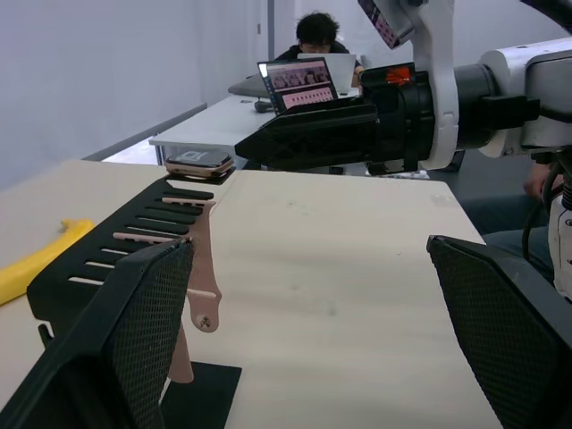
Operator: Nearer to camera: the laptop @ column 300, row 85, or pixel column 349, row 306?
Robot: Pixel column 349, row 306
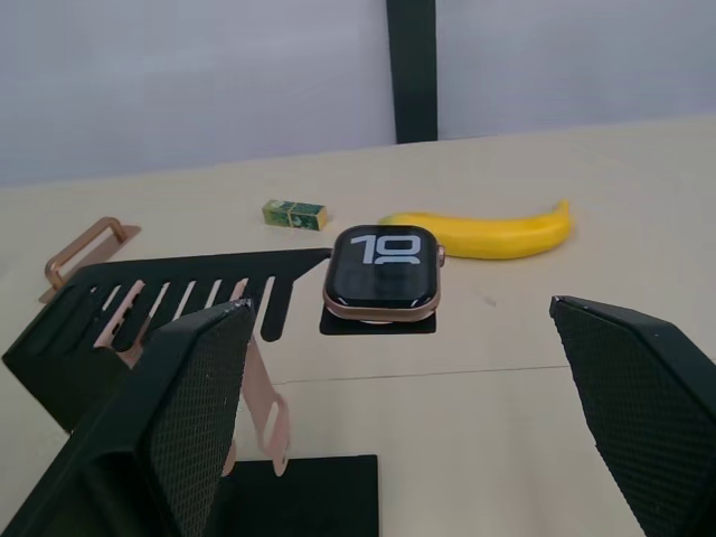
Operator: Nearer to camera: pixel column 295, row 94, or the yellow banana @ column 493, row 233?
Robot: The yellow banana @ column 493, row 233
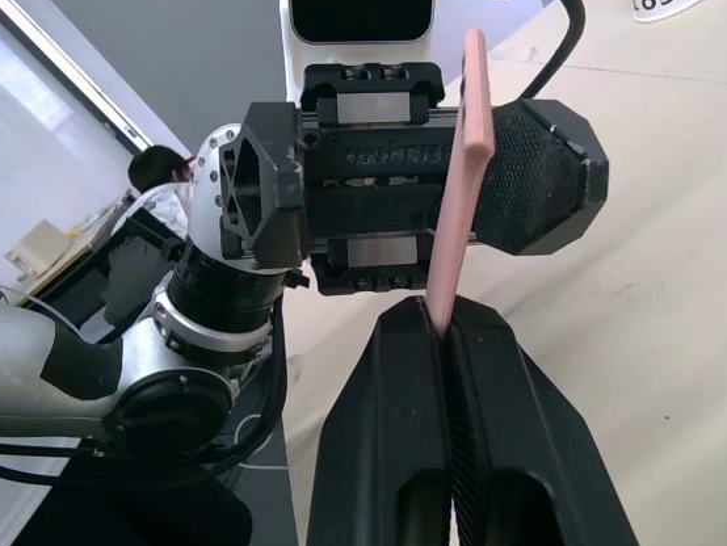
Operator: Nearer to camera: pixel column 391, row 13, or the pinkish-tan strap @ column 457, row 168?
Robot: The pinkish-tan strap @ column 457, row 168
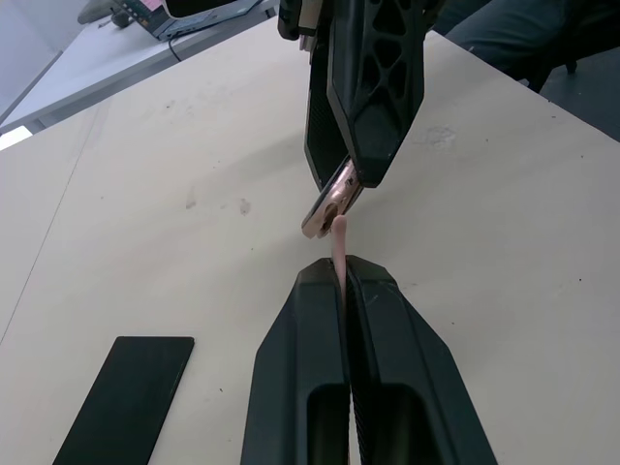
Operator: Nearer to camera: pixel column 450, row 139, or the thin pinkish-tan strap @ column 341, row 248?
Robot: The thin pinkish-tan strap @ column 341, row 248
